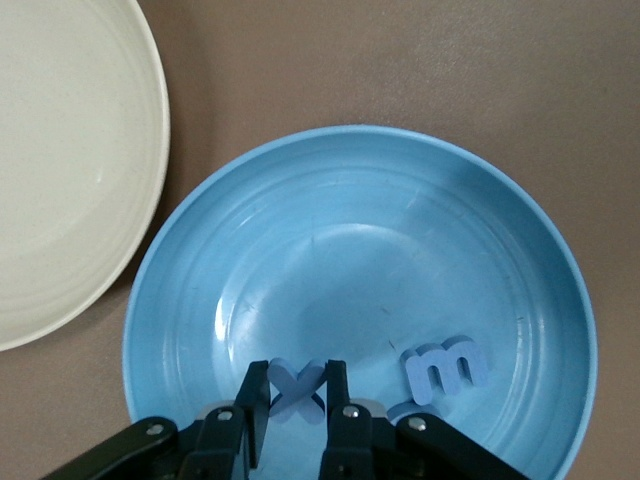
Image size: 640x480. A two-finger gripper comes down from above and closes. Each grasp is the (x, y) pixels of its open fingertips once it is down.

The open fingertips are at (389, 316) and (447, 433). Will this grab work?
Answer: Yes

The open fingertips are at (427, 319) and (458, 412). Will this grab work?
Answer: Yes

